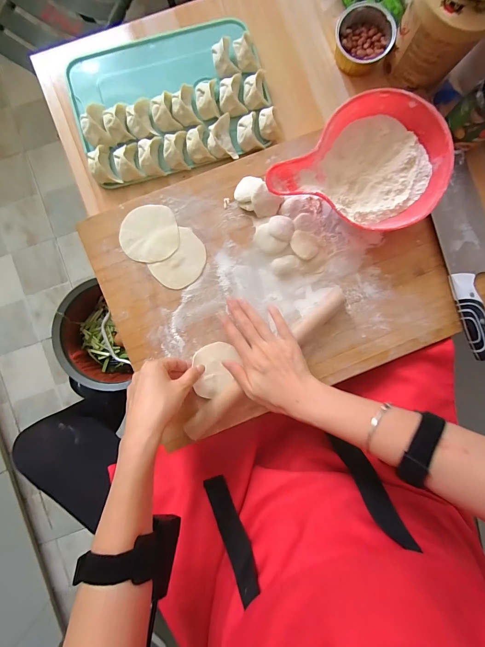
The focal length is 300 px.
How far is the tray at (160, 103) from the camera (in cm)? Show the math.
Endpoints: (78, 127), (264, 80)
Actual size ≈ 27.5 cm
Size in the image = sqrt((264 - 78)^2 + (127 - 80)^2) = 192 px
Distance from the camera = focal length * actual size / size in the image = 300 * 27.5 / 192 = 43.0 cm
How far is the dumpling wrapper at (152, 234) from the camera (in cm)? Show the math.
Endpoints: (118, 236), (179, 236)
Actual size ≈ 8.5 cm
Size in the image = 179 - 118 = 61 px
Distance from the camera = focal length * actual size / size in the image = 300 * 8.5 / 61 = 41.8 cm
